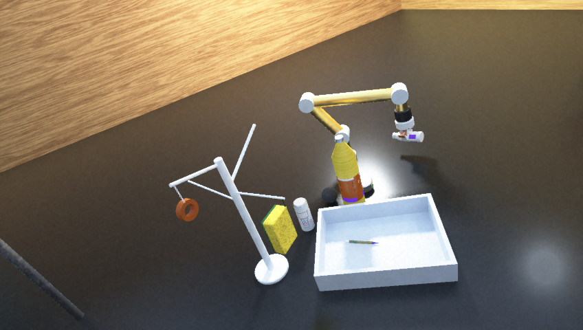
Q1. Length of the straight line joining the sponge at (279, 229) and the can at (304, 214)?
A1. Around 0.35 m

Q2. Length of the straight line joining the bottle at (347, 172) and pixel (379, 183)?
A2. Around 0.25 m

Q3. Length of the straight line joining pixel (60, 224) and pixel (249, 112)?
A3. Around 1.42 m

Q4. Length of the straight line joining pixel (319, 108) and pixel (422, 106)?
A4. Around 0.71 m

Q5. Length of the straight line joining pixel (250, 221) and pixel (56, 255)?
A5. Around 1.26 m

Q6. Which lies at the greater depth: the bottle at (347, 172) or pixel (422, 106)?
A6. Pixel (422, 106)

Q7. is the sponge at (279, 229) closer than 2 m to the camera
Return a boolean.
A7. True

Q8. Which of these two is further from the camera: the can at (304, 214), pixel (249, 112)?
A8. Pixel (249, 112)

